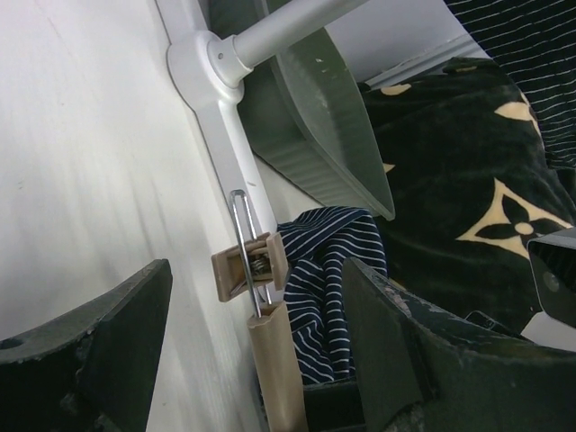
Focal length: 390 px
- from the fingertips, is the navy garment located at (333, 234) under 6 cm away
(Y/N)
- N
